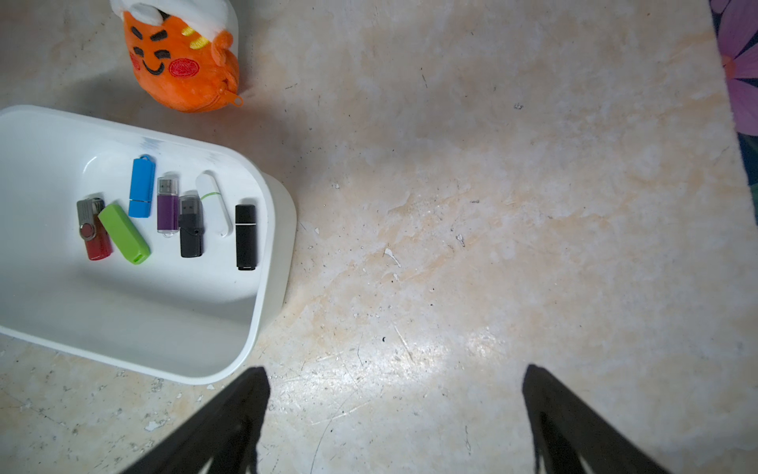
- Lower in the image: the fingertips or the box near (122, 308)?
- the fingertips
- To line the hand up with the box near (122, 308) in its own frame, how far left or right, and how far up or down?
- left: 24.9 centimeters and down: 8.3 centimeters
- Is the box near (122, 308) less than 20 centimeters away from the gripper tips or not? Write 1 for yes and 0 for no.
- 0
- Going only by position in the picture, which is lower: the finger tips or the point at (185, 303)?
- the finger tips
